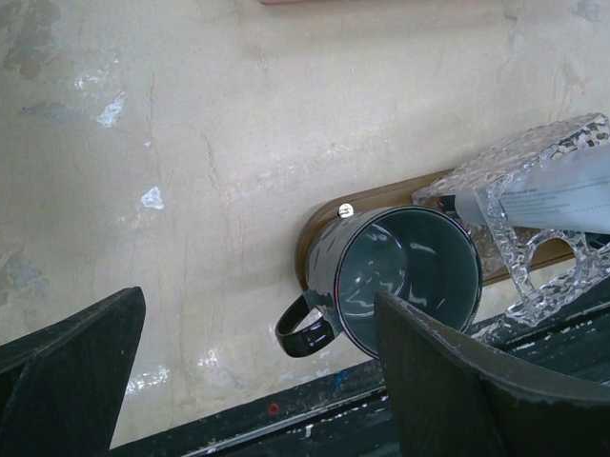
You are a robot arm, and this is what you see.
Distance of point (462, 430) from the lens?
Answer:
Around 0.079 metres.
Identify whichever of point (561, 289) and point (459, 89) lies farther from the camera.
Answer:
Point (459, 89).
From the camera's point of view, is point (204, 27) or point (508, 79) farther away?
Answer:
Point (508, 79).
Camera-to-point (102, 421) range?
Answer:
Around 0.108 metres.
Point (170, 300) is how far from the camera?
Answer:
Around 0.314 metres.
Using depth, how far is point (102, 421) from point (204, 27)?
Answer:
Around 0.290 metres.
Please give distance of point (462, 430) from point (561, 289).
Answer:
Around 0.232 metres.
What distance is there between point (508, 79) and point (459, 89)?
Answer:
Around 0.048 metres.
